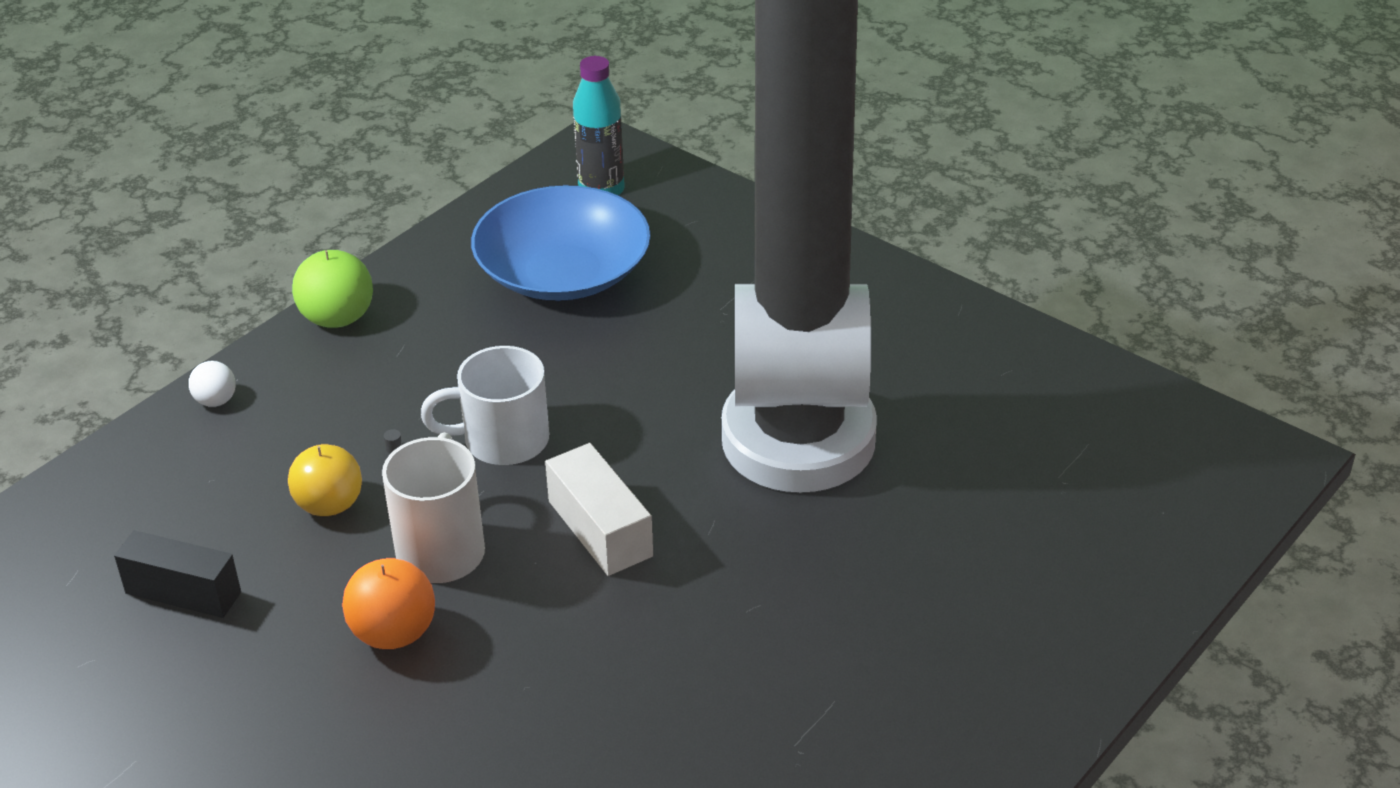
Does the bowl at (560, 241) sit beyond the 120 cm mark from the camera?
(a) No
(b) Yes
b
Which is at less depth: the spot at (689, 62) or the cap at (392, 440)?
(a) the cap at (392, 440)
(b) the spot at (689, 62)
a
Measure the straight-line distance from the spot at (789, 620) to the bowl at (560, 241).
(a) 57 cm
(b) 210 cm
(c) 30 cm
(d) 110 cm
a
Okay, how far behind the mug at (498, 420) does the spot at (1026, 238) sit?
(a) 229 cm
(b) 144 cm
b
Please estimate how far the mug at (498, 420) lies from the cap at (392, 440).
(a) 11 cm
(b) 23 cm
a
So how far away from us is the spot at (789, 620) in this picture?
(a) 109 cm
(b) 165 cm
b
